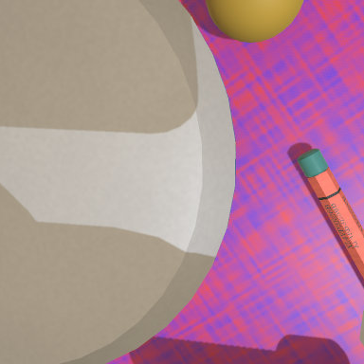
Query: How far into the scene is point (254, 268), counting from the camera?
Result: Around 16.4 cm.
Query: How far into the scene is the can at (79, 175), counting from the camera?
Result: Around 4.2 cm.
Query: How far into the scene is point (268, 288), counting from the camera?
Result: Around 16.5 cm.
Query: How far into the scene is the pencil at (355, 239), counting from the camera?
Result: Around 14.6 cm.
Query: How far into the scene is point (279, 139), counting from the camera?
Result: Around 15.5 cm.
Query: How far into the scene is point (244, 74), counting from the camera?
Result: Around 15.4 cm.
